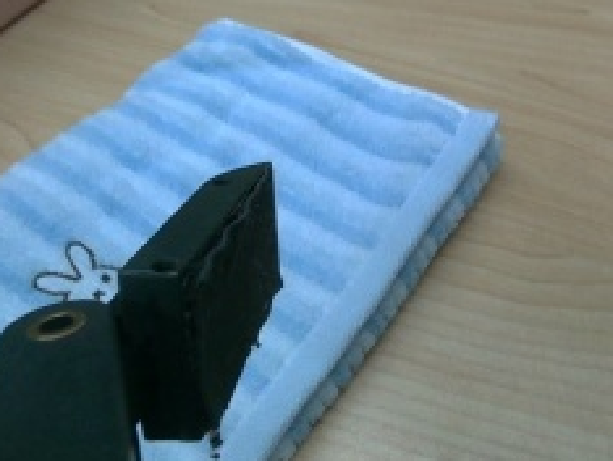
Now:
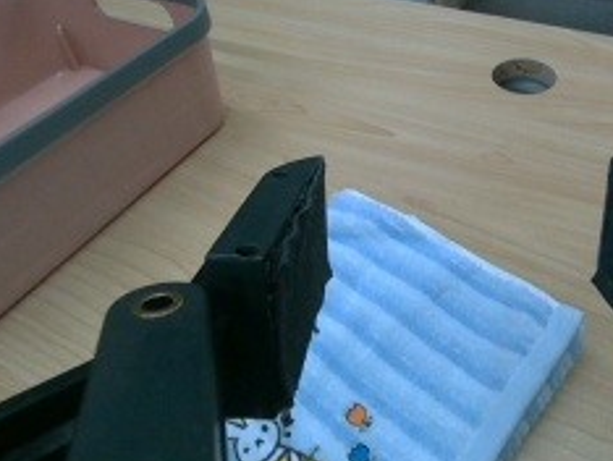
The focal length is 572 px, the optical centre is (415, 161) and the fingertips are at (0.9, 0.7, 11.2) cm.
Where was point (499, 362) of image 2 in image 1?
[399, 178]
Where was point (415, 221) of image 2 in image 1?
[299, 43]
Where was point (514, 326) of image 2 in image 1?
[417, 137]
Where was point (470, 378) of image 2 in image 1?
[364, 200]
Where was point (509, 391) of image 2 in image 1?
[410, 205]
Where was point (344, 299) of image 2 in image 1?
[209, 133]
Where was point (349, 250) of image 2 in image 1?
[220, 80]
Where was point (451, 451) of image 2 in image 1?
[341, 277]
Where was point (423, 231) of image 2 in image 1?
[308, 53]
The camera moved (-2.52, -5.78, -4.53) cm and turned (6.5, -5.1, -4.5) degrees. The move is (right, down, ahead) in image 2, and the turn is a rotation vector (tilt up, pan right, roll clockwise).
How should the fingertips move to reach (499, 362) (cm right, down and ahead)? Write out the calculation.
In image 1: (399, 178)
Lens distortion: small
With the camera's turn undone = (399, 178) rotated by (-6.5, 5.1, 4.5) degrees = (446, 244)
Parallax in y = 244 − 362 = -118 px
Pixels from centre = 244 − 161 = 83 px
Depth = (focal length × move down − pixels from centre × move ahead) ÷ parallax = (572 × (-5.78) − 83 × (-4.53)) ÷ (-118) = (-3306.16 − (-375.99)) ÷ (-118) = -2930.17 ÷ (-118) = 24.8 cm
Right of the camera = (x − centre x) × depth ÷ focal length = (499 − 415) × 24.8 ÷ 572 = 3.6 cm
Down from the camera = (y − centre y) × depth ÷ focal length = (362 − 161) × 24.8 ÷ 572 = 8.7 cm
Offset = (right, down, depth) − fingertips = (3.6, 8.7, 24.8) − (0.9, 0.7, 11.2) = (2.7, 8.0, 13.6) cm
Between the fingers? no
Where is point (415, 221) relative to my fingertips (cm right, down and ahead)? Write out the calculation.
In image 1: (299, 43)
Lens distortion: small
With the camera's turn undone = (299, 43) rotated by (-6.5, 5.1, 4.5) degrees = (360, 104)
Parallax in y = 104 − 221 = -117 px
Pixels from centre = 104 − 161 = -57 px
Depth = (focal length × move down − pixels from centre × move ahead) ÷ parallax = (572 × (-5.78) − (-57) × (-4.53)) ÷ (-117) = (-3306.16 − 258.21) ÷ (-117) = -3564.37 ÷ (-117) = 30.5 cm
Right of the camera = (x − centre x) × depth ÷ focal length = (415 − 415) × 30.5 ÷ 572 = 0.0 cm
Down from the camera = (y − centre y) × depth ÷ focal length = (221 − 161) × 30.5 ÷ 572 = 3.2 cm
Offset = (right, down, depth) − fingertips = (0.0, 3.2, 30.5) − (0.9, 0.7, 11.2) = (-0.9, 2.5, 19.3) cm
Between the fingers? no
